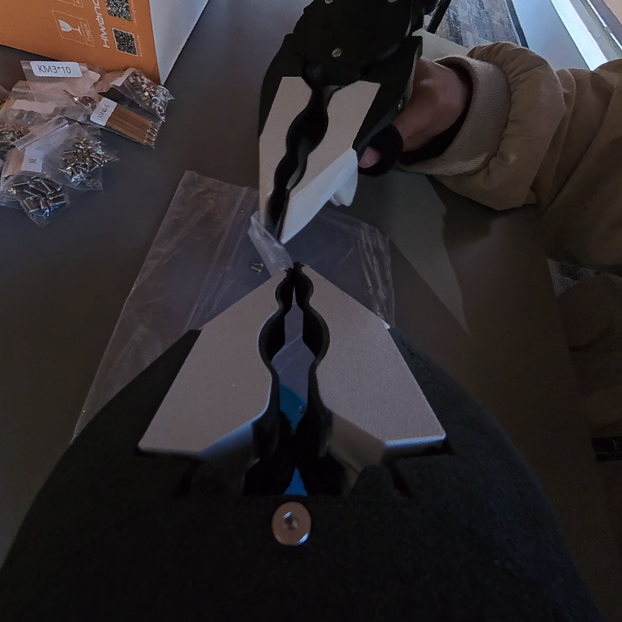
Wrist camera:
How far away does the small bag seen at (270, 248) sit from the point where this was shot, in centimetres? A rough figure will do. 18
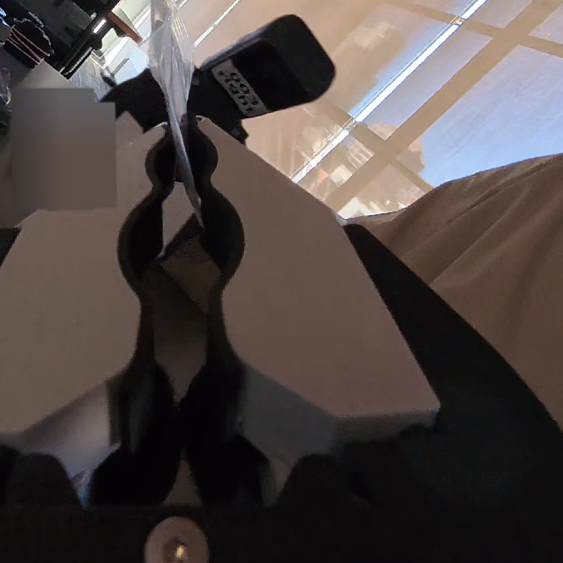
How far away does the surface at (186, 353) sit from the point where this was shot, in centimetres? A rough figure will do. 39
